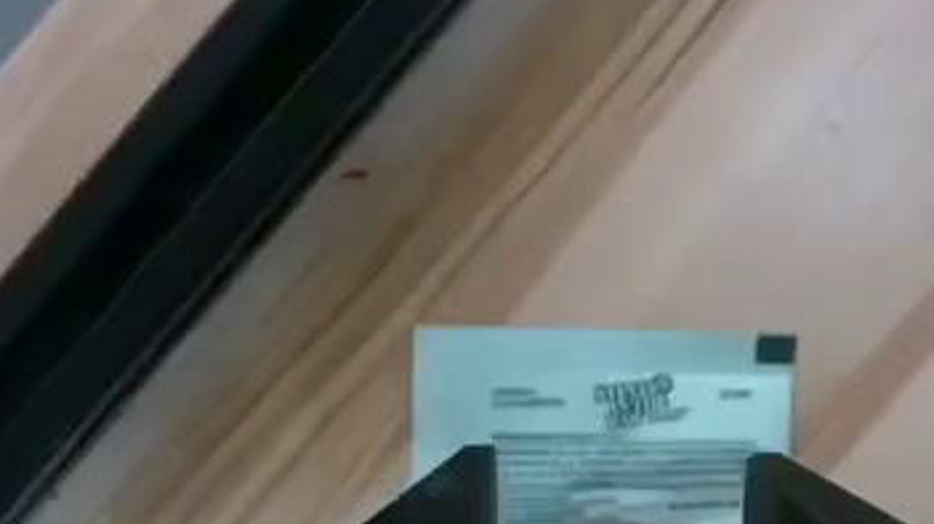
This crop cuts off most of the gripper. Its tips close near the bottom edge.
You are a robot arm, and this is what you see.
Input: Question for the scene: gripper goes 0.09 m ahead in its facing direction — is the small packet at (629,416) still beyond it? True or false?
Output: false
